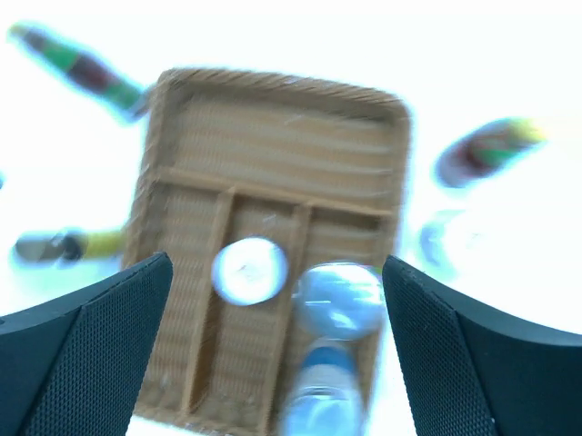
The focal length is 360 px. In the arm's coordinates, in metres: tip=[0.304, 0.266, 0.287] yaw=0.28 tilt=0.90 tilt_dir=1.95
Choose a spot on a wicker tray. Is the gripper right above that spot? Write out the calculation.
Wicker tray: pixel (294, 161)
Spot straight below the gripper: (313, 239)
Gap right in the image ~ -0.023 m
Gap up in the image ~ 0.092 m
Image right, in the arm's axes = (cos(yaw), sin(yaw)) = (cos(0.28), sin(0.28)) = (0.961, 0.276)
Image up, in the arm's axes = (-sin(yaw), cos(yaw)) = (-0.276, 0.961)
Move = gap right * image right + gap up * image up = -0.023 * (0.961, 0.276) + 0.092 * (-0.276, 0.961) = (-0.047, 0.082) m
Goal = tip + move = (0.304, 0.266) + (-0.047, 0.082) = (0.257, 0.348) m
Distance to move = sqrt((-0.047)**2 + 0.082**2) = 0.095 m
Lined up (within 0.02 m)? 0.095 >= 0.02, so no
